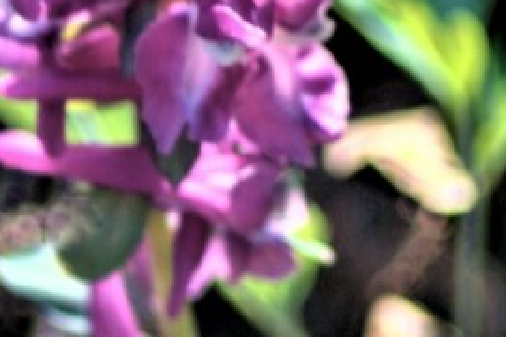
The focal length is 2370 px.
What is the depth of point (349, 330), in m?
0.241
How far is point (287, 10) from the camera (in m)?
0.171
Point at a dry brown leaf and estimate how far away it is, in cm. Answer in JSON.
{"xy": [407, 158], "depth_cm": 23.7}
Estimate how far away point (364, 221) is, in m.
0.241
